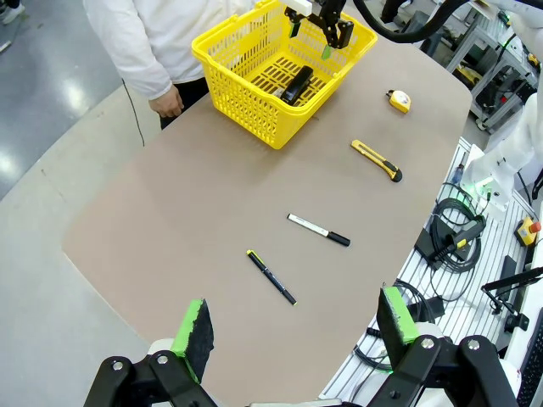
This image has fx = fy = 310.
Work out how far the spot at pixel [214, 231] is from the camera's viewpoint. about 579 mm
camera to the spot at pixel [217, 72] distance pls about 514 mm
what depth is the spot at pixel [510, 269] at about 784 mm
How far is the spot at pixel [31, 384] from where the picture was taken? about 1035 mm
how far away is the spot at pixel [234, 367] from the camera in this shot about 493 mm
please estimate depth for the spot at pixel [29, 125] about 1567 mm
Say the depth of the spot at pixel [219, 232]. about 580 mm
